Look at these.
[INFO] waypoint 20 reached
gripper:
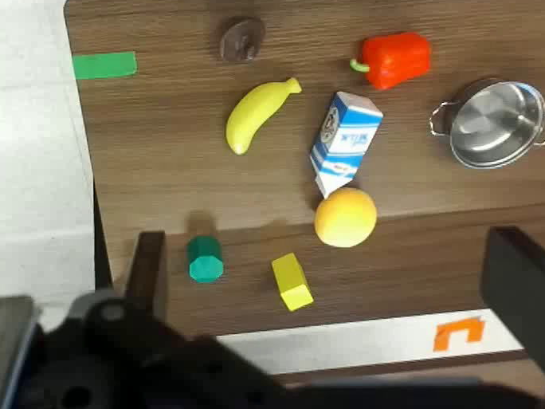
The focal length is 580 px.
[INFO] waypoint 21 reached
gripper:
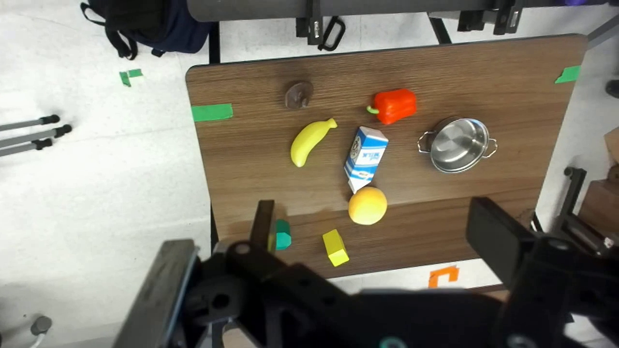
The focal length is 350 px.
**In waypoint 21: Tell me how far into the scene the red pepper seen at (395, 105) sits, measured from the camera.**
Its depth is about 21.5 in.

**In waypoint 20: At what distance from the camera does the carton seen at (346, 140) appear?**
Roughly 24.0 in from the viewpoint.

